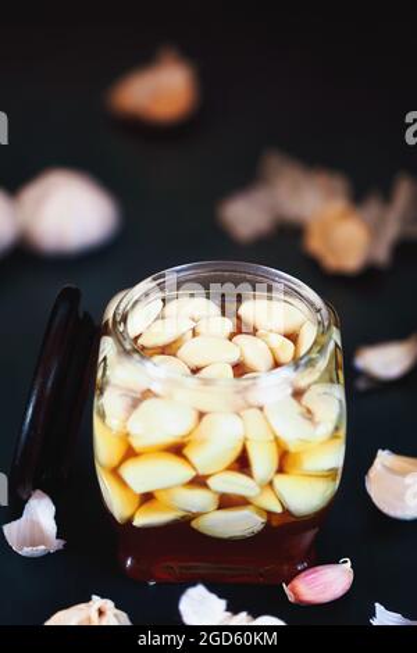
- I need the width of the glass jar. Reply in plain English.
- It's about 76mm across.
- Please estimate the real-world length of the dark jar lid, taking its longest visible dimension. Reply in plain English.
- Roughly 74mm.
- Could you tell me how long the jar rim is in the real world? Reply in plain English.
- 70mm or so.
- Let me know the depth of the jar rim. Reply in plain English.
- Roughly 580mm.
